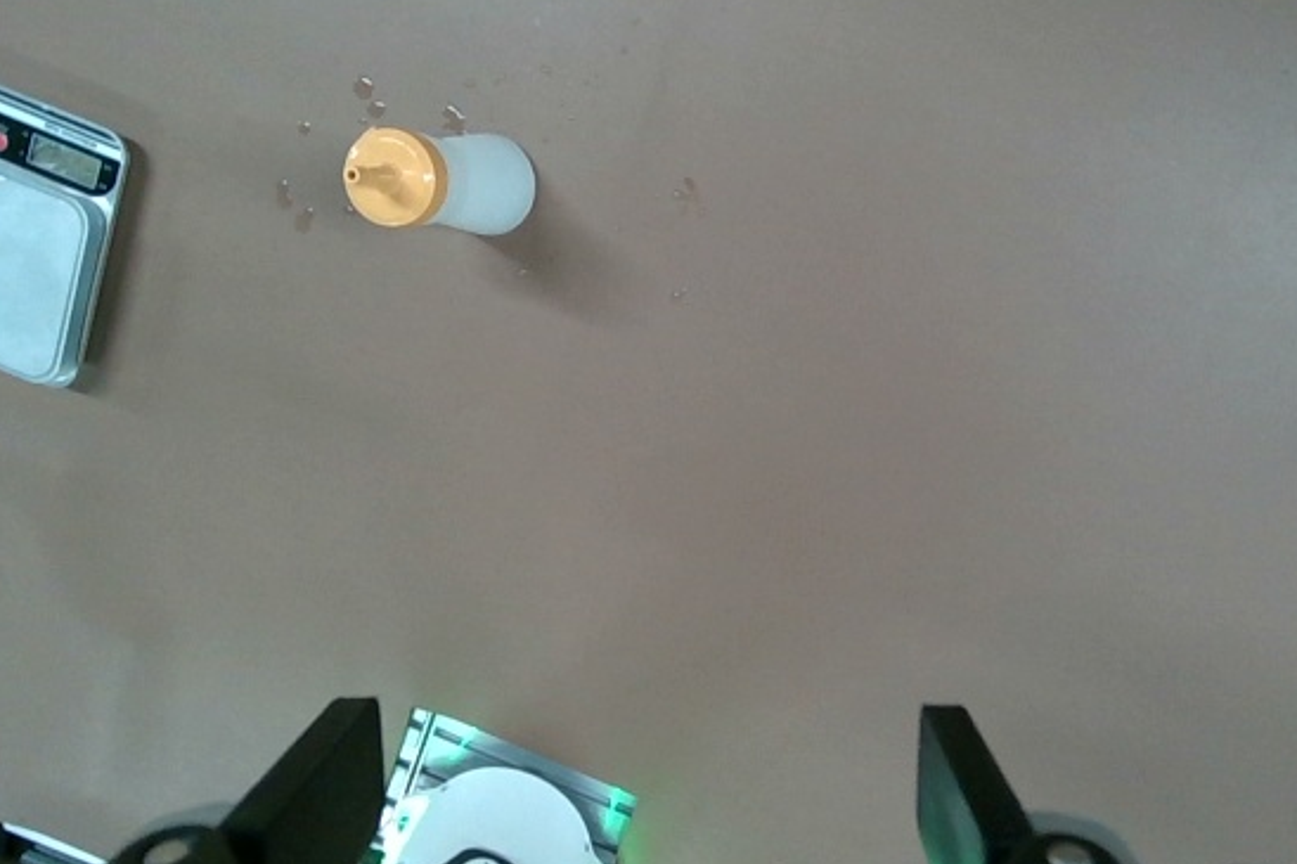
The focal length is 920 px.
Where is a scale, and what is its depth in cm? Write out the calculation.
Position in the image: (41, 173)
Endpoints: (41, 102), (41, 382)
Size in the image = 382 - 102 = 280 px
Actual size ≈ 20.5 cm
Distance from the camera = focal length × actual size / size in the image = 920 × 20.5 / 280 = 67.4 cm
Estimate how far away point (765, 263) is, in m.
0.648
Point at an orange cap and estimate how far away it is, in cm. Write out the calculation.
Position in the image: (394, 166)
Endpoints: (344, 177), (446, 177)
Size in the image = 446 - 344 = 102 px
Actual size ≈ 5.4 cm
Distance from the camera = focal length × actual size / size in the image = 920 × 5.4 / 102 = 48.7 cm
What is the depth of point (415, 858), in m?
0.676
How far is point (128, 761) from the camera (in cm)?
78.4
